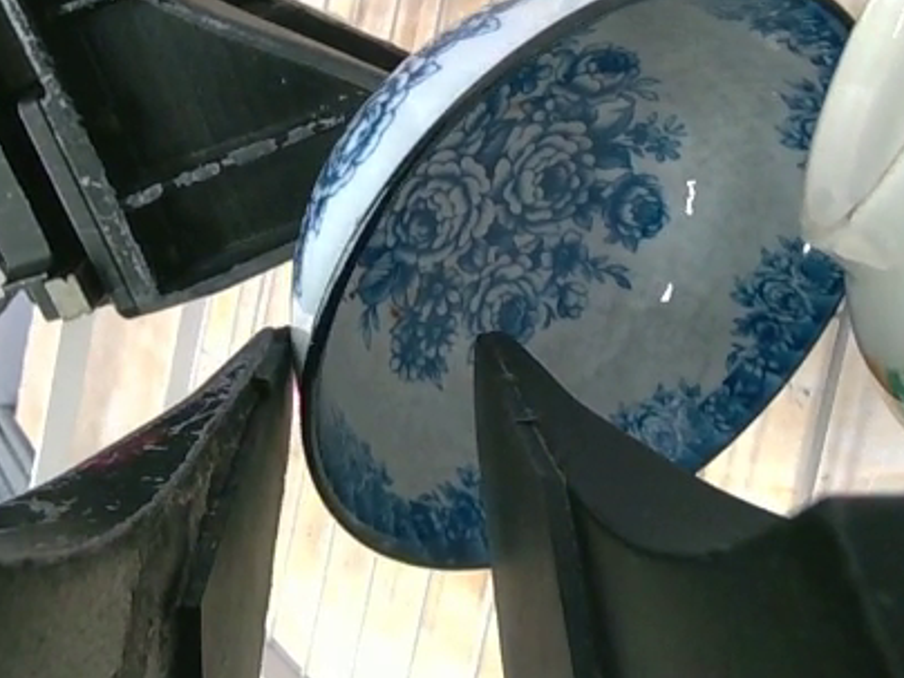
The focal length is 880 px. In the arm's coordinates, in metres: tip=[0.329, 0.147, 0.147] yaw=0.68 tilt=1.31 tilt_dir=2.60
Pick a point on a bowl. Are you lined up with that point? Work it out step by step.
Bowl: pixel (571, 177)
Going straight down, the gripper lands at: (404, 345)
Gap right in the picture ≈ 0.014 m
Gap up in the picture ≈ 0.033 m
Picture right, in the arm's axes = (cos(yaw), sin(yaw)) = (cos(0.68), sin(0.68)) = (0.778, 0.629)
Picture up, in the arm's axes = (-sin(yaw), cos(yaw)) = (-0.629, 0.778)
Move = gap right × picture right + gap up × picture up = 0.014 × (0.778, 0.629) + 0.033 × (-0.629, 0.778) = (-0.010, 0.034) m
Goal = tip + move = (0.329, 0.147) + (-0.010, 0.034) = (0.319, 0.181) m
Length of the move = √((-0.010)² + 0.034²) = 0.035 m
Lined up (within 0.02 m)? 0.035 ≥ 0.02, so no
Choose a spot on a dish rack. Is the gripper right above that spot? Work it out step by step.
Dish rack: pixel (381, 647)
Going straight down, the gripper lands at: (404, 345)
Gap right in the picture ≈ -0.187 m
Gap up in the picture ≈ -0.093 m
Picture right, in the arm's axes = (cos(yaw), sin(yaw)) = (cos(0.68), sin(0.68)) = (0.778, 0.629)
Picture up, in the arm's axes = (-sin(yaw), cos(yaw)) = (-0.629, 0.778)
Move = gap right × picture right + gap up × picture up = -0.187 × (0.778, 0.629) + (-0.093) × (-0.629, 0.778) = (-0.087, -0.190) m
Goal = tip + move = (0.329, 0.147) + (-0.087, -0.190) = (0.242, -0.043) m
Length of the move = √((-0.087)² + (-0.190)²) = 0.209 m
Lined up (within 0.02 m)? 0.209 ≥ 0.02, so no
